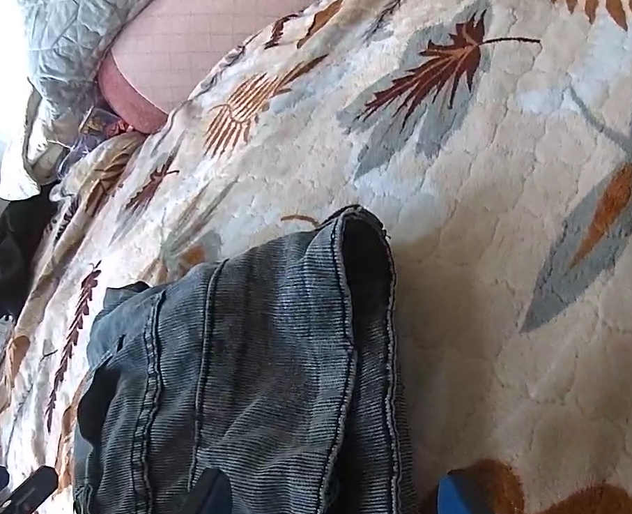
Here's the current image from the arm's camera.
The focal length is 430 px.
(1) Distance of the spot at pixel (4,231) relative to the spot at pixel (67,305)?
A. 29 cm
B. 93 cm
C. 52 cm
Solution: C
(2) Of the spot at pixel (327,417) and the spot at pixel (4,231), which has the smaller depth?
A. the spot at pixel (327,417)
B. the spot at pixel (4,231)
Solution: A
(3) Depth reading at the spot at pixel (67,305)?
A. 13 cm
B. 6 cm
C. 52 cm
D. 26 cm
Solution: C
